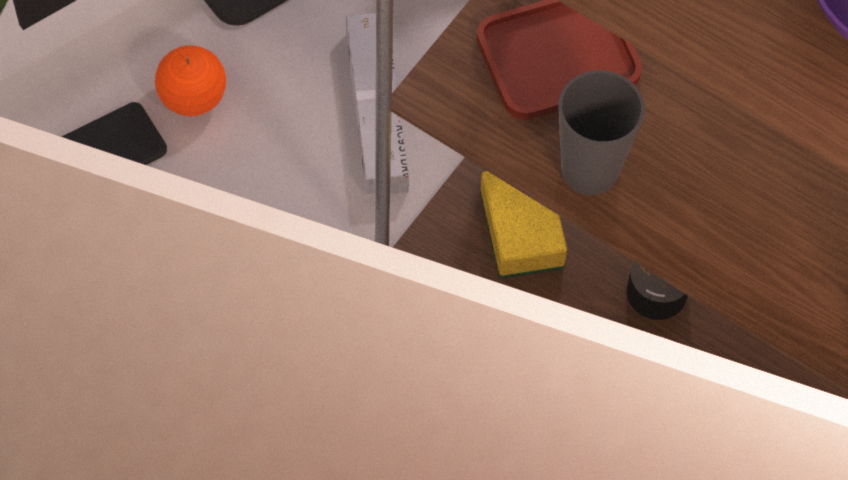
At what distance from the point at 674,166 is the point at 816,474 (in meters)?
0.349

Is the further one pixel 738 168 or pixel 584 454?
pixel 738 168

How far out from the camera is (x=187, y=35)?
7.585ft

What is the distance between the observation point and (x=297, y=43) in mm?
2310

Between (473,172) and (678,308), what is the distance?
0.252m

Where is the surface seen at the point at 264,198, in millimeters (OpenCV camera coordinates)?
(-160, -42, 2226)

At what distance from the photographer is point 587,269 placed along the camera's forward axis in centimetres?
219.1

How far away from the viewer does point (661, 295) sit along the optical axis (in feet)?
6.953

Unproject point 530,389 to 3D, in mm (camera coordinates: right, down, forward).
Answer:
(82, 115, 1705)

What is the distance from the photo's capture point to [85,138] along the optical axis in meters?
2.244

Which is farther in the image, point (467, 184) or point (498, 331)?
point (467, 184)

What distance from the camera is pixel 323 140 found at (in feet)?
7.409

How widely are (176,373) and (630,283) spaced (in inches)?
18.59

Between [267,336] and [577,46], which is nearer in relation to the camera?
[267,336]

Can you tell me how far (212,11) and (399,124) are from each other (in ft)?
0.828

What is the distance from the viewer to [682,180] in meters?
1.892

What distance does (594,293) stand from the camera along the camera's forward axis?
2180 mm

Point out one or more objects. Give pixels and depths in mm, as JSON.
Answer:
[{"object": "tray", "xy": [548, 54], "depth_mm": 1943}]
